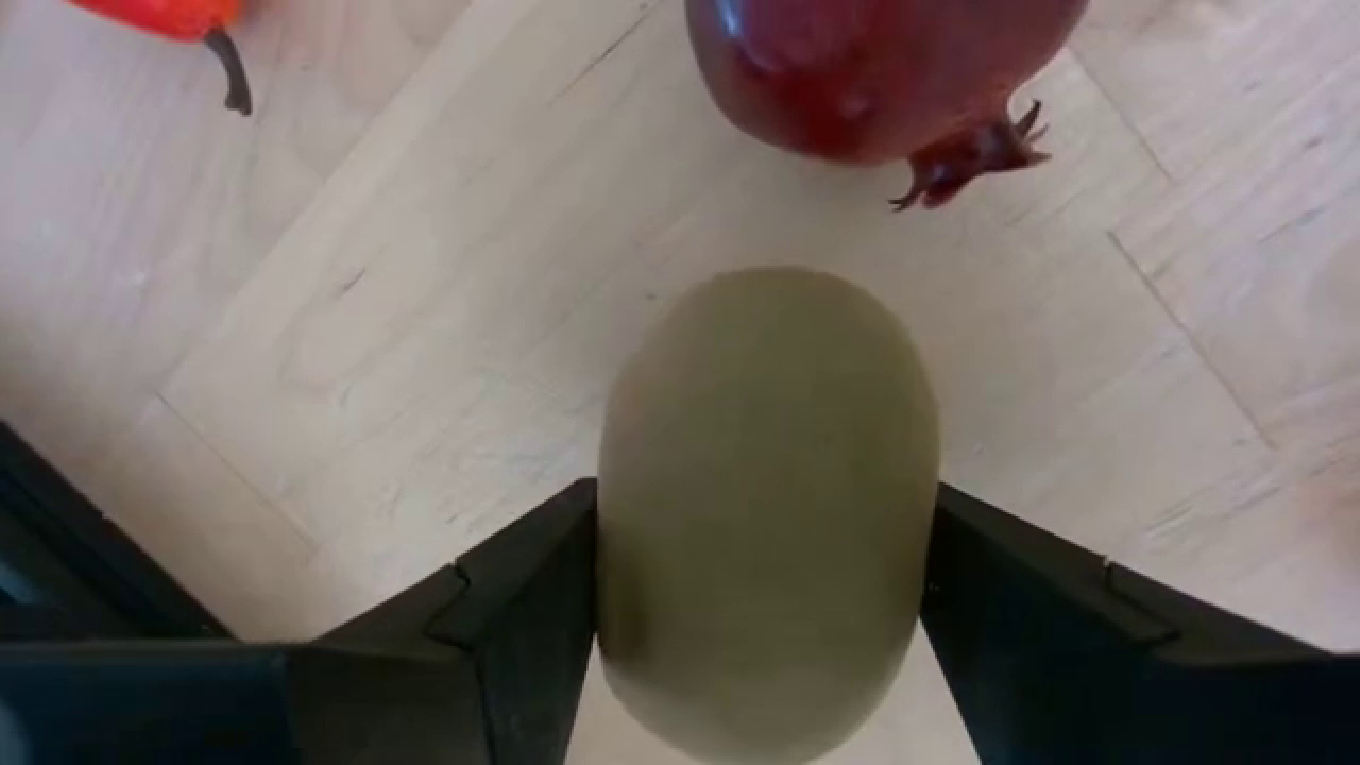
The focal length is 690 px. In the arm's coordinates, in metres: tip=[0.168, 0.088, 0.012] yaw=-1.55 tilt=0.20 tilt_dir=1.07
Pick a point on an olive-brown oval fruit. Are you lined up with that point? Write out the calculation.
Olive-brown oval fruit: pixel (766, 500)
Where the gripper would land: (748, 503)
Gap right in the image ≈ 0.003 m
Gap up in the image ≈ 0.012 m
Image right, in the arm's axes = (cos(yaw), sin(yaw)) = (cos(-1.55), sin(-1.55)) = (0.021, -1.000)
Image up, in the arm's axes = (-sin(yaw), cos(yaw)) = (1.000, 0.021)
Move = gap right × image right + gap up × image up = 0.003 × (0.021, -1.000) + 0.012 × (1.000, 0.021) = (0.012, -0.003) m
New position = tip + move = (0.168, 0.088) + (0.012, -0.003) = (0.180, 0.085) m
Length of the move = √(0.012² + (-0.003)²) = 0.012 m
Lined up (within 0.02 m)? 0.012 < 0.02, so yes
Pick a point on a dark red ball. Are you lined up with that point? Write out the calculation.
Dark red ball: pixel (882, 75)
Where the gripper would land: (748, 503)
Gap right in the image ≈ 0.014 m
Gap up in the image ≈ 0.059 m
Image right, in the arm's axes = (cos(yaw), sin(yaw)) = (cos(-1.55), sin(-1.55)) = (0.021, -1.000)
Image up, in the arm's axes = (-sin(yaw), cos(yaw)) = (1.000, 0.021)
Move = gap right × image right + gap up × image up = 0.014 × (0.021, -1.000) + 0.059 × (1.000, 0.021) = (0.059, -0.013) m
New position = tip + move = (0.168, 0.088) + (0.059, -0.013) = (0.227, 0.075) m
Length of the move = √(0.059² + (-0.013)²) = 0.060 m
Lined up (within 0.02 m)? 0.060 ≥ 0.02, so no
